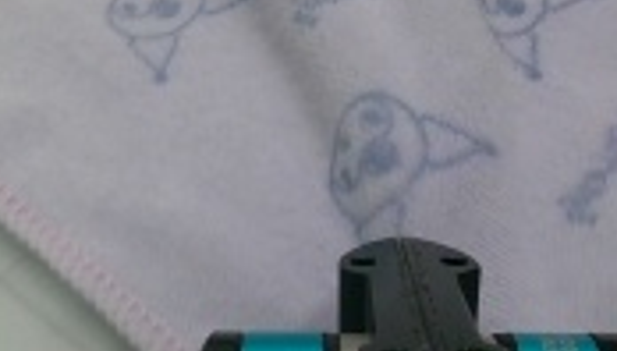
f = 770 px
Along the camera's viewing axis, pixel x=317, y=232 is 12 cm out.
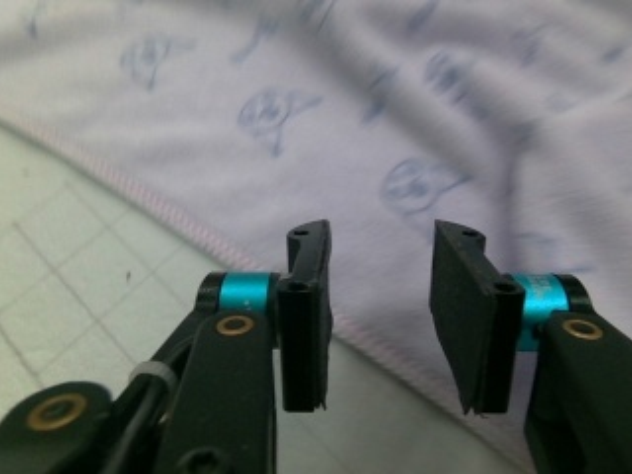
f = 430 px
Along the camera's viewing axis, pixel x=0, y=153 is 16 cm out.
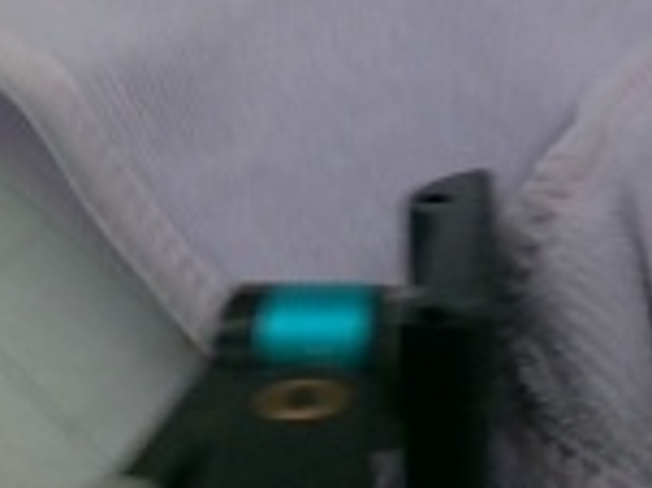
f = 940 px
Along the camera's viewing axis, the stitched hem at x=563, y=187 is 10 cm out.
